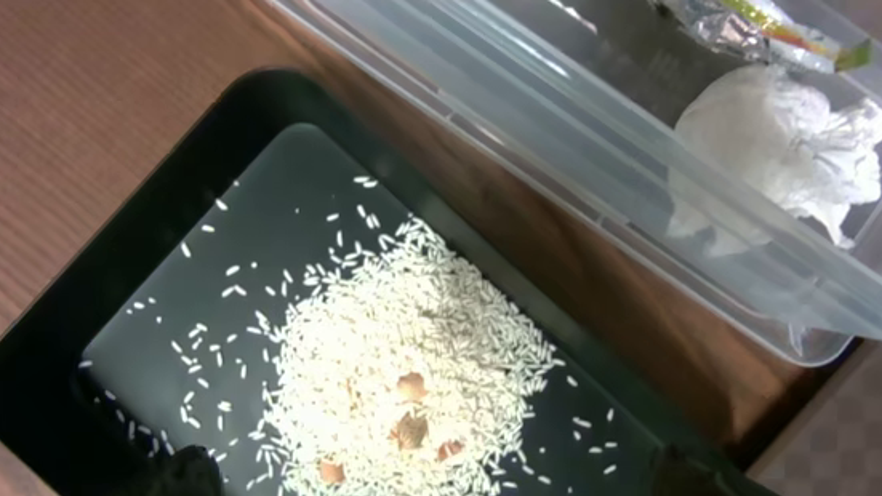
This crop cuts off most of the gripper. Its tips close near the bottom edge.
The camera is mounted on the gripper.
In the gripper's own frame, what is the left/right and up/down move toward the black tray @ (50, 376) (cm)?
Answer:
17.2 centimeters to the left, 6.6 centimeters down
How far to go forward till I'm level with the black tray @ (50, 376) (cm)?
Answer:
12.1 centimeters
